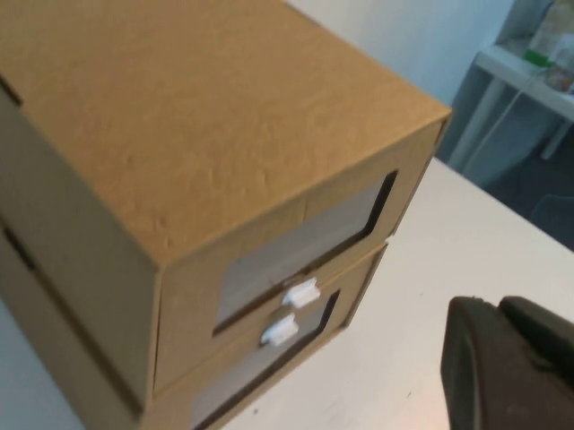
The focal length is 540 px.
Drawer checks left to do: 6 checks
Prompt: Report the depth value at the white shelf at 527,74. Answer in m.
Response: 1.204

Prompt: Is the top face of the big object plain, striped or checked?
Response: Plain

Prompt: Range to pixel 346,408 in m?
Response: 0.434

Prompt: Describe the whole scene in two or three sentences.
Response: A brown, box-like unit with grey front panels and two small white knobs stands on a pale surface. Dark gripper parts show at the lower right. A white shelf or table with a blurry green item on it is in the background at the upper right.

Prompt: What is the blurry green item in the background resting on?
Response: A white shelf or table

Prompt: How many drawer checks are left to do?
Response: 6 checks

